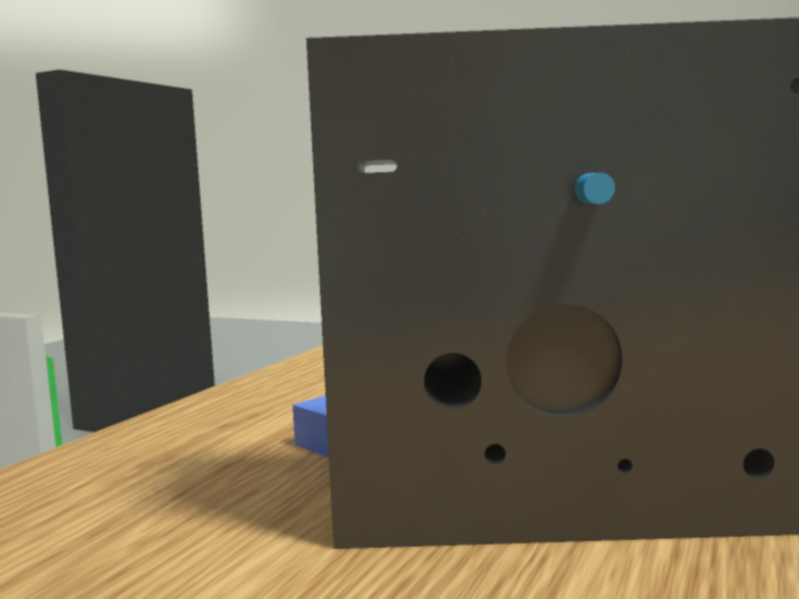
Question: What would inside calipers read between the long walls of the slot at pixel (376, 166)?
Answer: 0.004 m.

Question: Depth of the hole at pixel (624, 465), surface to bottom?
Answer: 0.007 m.

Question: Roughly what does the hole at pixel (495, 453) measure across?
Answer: 0.008 m.

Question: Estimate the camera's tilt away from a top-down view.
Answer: 82°.

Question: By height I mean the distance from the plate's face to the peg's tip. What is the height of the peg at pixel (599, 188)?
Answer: 0.014 m.

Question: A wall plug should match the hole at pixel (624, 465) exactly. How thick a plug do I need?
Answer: 0.006 m.

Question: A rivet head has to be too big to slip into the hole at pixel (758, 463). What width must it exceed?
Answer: 0.012 m.

